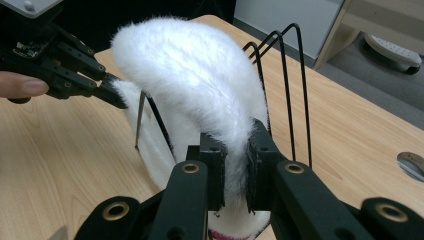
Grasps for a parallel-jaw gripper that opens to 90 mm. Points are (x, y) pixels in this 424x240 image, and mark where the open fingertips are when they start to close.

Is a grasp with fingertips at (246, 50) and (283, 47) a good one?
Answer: No

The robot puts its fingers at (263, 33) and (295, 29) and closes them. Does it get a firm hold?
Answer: No

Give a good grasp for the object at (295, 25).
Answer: [[286, 95], [311, 87]]

